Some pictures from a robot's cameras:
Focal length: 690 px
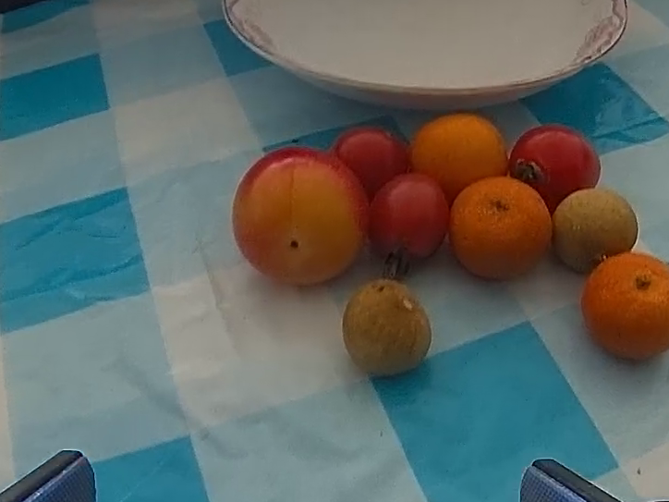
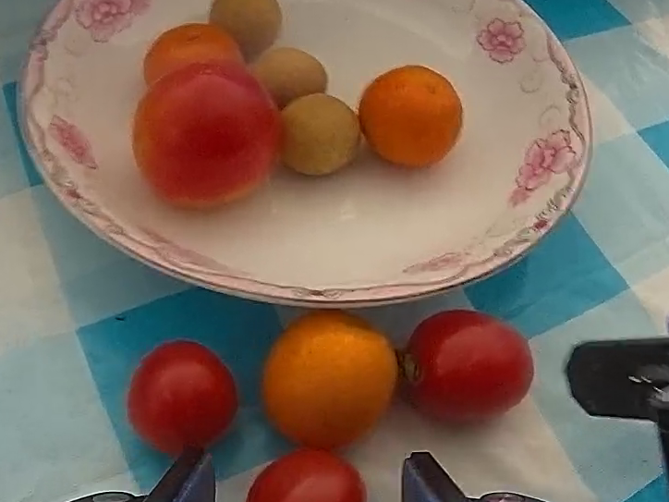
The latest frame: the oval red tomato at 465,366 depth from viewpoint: 172 millimeters
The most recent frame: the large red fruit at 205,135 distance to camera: 178 millimeters
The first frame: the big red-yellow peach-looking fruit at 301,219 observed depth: 200 millimeters
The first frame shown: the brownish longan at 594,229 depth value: 204 millimeters
